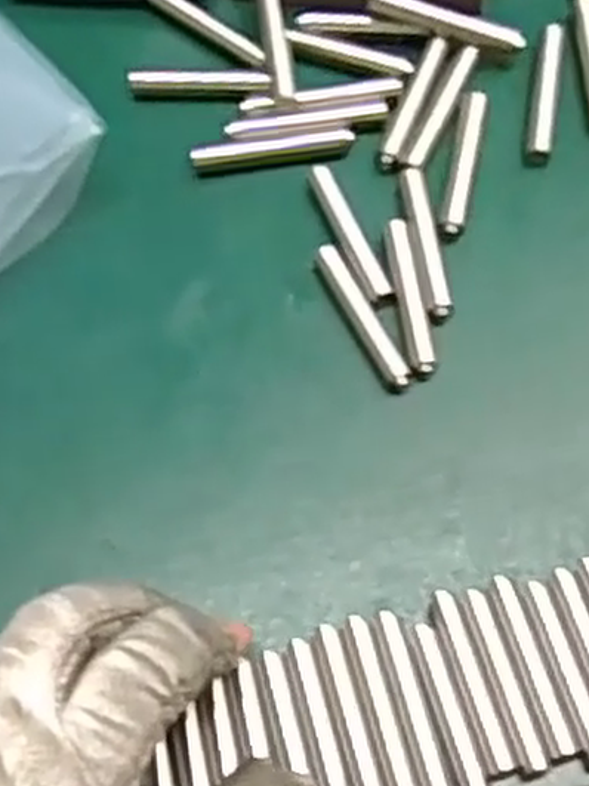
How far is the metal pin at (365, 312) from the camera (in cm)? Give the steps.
Endpoints: (319, 246), (405, 390)
Real span ≈ 4.8 cm
Span in the image = sqrt((405 - 319)^2 + (390 - 246)^2) = 168 px
Focal length ≈ 1120 px
Distance from the camera = focal length * real span / span in the image = 1120 * 4.8 / 168 = 32.0 cm
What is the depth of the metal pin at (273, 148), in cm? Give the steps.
Endpoints: (190, 163), (353, 141)
Real span ≈ 5.0 cm
Span in the image = sqrt((353 - 190)^2 + (163 - 141)^2) = 164 px
Distance from the camera = focal length * real span / span in the image = 1120 * 5.0 / 164 = 34.1 cm
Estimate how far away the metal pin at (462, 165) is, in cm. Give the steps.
Endpoints: (478, 89), (447, 240)
Real span ≈ 4.6 cm
Span in the image = sqrt((478 - 447)^2 + (240 - 89)^2) = 154 px
Distance from the camera = focal length * real span / span in the image = 1120 * 4.6 / 154 = 33.5 cm
